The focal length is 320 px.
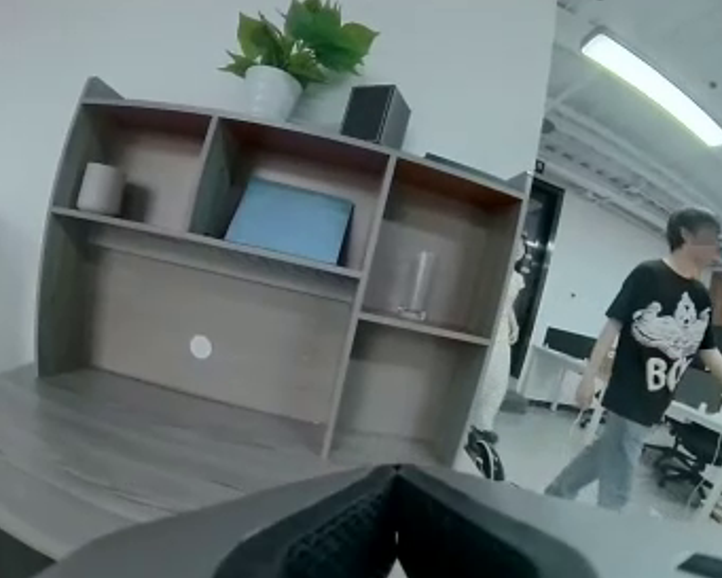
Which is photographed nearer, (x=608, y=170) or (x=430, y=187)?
(x=430, y=187)

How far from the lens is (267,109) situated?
1.704 feet

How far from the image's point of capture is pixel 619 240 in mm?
3140

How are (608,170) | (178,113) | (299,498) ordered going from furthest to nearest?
(608,170), (178,113), (299,498)

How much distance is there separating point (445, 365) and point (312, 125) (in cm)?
58.6

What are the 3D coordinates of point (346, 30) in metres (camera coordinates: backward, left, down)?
(-0.502, 0.036, -0.470)

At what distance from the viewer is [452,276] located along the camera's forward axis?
0.663 metres

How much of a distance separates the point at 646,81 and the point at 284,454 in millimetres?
2238

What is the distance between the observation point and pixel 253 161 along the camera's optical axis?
0.631m

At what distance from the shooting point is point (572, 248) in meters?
3.139

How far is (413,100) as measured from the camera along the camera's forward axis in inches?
25.14

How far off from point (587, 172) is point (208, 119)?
375.6 cm

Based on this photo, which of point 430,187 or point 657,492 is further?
point 657,492

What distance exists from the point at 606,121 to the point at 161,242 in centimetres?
310.9

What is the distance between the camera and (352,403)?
26.21 inches

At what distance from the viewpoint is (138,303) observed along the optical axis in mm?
632

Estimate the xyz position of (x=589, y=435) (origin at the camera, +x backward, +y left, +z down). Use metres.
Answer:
(-2.178, -1.962, 1.252)

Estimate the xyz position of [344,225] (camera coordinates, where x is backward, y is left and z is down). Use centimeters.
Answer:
(-60.7, 3.3, -12.1)

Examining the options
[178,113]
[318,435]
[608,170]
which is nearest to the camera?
[178,113]

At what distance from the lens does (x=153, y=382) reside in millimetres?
643

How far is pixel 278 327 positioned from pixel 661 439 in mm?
4229

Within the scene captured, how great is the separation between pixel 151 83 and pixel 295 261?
1.896 feet
